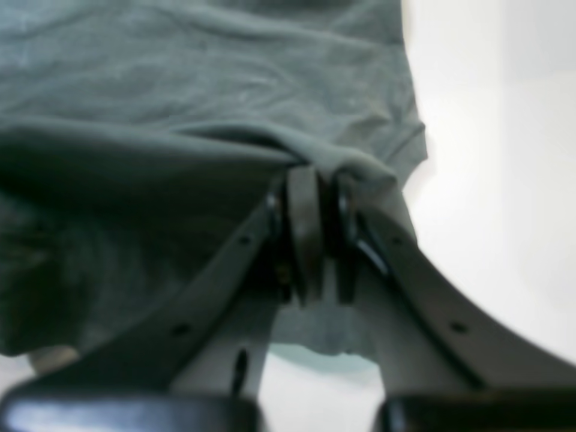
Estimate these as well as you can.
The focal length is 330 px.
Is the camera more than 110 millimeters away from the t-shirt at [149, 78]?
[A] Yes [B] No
A
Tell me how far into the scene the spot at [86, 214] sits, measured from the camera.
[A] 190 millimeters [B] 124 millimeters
A
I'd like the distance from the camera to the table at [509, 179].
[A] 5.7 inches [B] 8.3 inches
B
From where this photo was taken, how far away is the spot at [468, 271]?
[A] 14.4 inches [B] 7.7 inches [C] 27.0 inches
B
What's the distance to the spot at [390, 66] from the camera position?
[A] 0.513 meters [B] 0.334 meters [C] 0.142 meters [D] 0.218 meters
D
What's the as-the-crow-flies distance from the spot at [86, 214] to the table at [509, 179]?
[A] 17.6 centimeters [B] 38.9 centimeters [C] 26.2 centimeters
C
